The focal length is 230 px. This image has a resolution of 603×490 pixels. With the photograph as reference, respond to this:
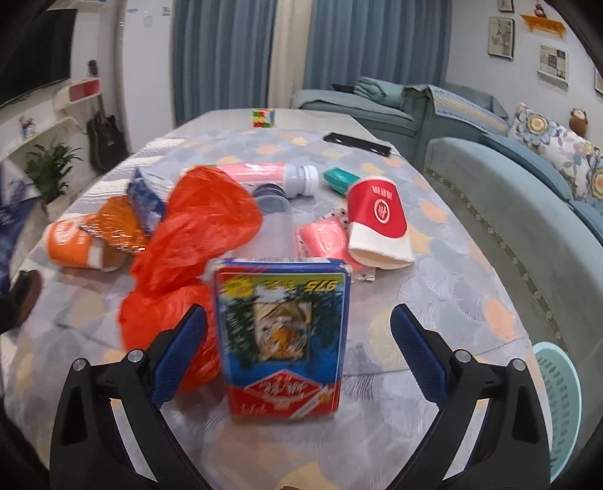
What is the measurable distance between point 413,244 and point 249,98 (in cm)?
220.7

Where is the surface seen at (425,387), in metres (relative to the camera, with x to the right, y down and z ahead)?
(0.048, 0.055, 0.067)

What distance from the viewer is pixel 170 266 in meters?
0.118

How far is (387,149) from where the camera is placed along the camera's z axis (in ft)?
1.681

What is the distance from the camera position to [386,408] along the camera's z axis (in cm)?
11.6

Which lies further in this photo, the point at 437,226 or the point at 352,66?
the point at 352,66

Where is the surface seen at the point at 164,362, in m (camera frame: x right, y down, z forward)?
(-0.049, 0.041, 0.064)

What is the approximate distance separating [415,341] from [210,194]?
0.430 feet

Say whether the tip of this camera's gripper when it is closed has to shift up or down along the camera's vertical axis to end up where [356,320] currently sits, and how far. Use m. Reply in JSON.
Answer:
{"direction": "down", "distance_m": 0.022}

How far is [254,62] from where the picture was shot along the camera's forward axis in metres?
1.607

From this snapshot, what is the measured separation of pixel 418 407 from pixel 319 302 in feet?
0.369

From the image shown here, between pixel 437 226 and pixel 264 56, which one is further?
pixel 264 56

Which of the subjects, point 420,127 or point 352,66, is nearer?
point 420,127

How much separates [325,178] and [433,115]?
1078 millimetres

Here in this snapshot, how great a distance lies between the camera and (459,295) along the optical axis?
0.188 metres

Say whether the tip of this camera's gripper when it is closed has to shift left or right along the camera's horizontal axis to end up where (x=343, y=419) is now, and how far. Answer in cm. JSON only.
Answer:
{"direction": "right", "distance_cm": 2.5}

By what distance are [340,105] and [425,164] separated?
0.562 meters

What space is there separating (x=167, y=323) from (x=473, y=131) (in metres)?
1.487

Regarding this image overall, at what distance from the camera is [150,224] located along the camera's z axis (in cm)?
16.7

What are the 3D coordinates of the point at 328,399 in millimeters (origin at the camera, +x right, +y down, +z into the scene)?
(14, 82, 102)

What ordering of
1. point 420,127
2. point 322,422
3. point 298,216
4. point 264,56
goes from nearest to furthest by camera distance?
point 322,422
point 298,216
point 420,127
point 264,56

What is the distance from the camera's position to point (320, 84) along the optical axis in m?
1.818

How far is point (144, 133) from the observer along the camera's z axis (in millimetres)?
1497

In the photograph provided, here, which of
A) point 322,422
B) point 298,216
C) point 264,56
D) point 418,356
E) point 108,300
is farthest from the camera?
point 264,56

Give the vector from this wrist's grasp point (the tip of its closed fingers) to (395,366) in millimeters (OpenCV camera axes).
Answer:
(66, 50, 10)

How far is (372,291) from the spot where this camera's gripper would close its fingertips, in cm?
8.7

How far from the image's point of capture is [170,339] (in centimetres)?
7.5
